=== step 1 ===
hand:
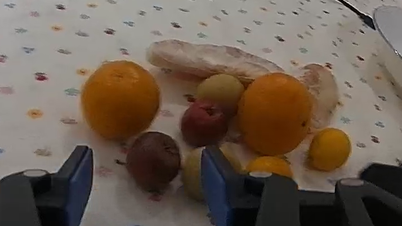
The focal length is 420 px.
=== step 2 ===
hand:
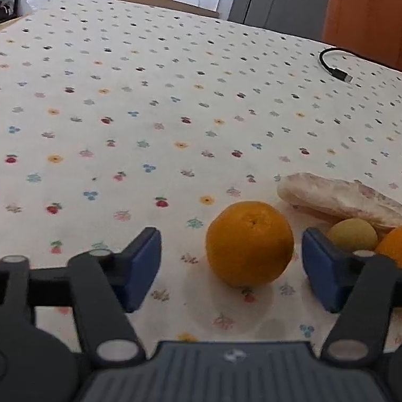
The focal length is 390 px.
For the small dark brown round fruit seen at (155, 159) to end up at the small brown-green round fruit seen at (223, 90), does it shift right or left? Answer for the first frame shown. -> right
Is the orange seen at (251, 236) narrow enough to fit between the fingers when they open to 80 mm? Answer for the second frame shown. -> yes
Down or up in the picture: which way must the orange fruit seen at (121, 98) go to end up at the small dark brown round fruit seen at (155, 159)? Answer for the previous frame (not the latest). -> down
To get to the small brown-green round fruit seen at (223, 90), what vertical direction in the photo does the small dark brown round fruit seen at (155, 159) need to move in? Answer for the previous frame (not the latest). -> up
